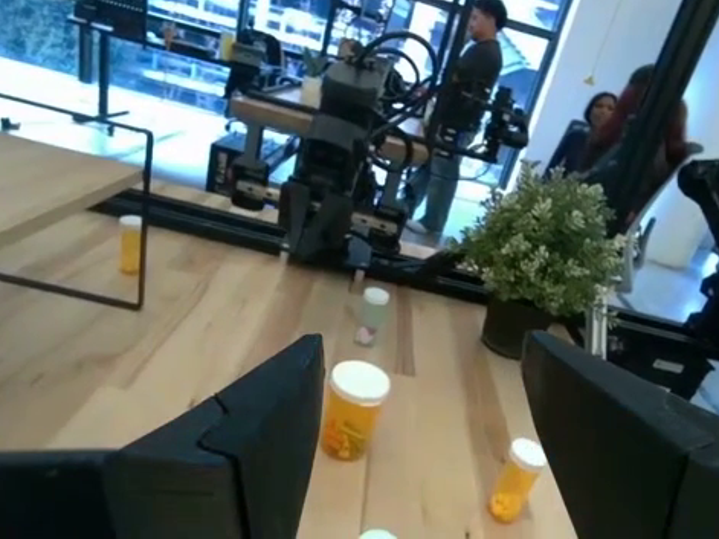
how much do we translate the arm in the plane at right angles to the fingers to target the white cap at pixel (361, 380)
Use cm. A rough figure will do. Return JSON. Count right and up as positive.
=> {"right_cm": -2, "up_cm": -15}
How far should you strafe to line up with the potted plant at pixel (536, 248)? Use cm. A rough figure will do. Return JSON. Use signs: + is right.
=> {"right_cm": 15}
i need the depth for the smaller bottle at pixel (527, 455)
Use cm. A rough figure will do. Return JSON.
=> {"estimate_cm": 35}
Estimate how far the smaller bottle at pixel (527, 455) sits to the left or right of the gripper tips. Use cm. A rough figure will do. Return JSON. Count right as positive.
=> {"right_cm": 10}
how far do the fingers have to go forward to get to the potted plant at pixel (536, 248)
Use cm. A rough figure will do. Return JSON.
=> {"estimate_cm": 38}
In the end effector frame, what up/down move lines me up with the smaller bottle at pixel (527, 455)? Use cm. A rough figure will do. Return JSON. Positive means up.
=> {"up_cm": -19}
